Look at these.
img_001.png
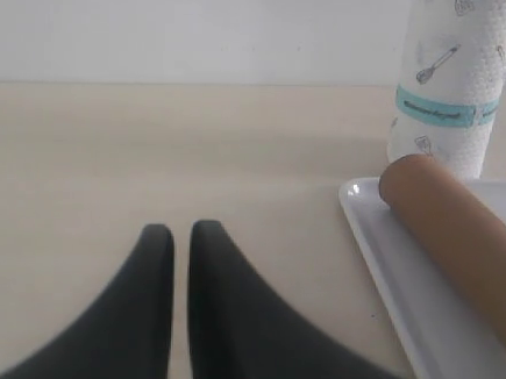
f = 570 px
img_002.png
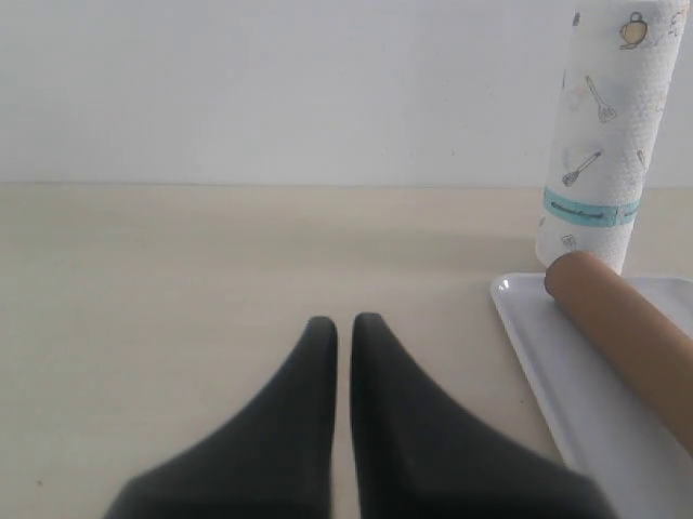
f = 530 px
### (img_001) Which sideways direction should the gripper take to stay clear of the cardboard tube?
left

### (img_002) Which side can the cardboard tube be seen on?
right

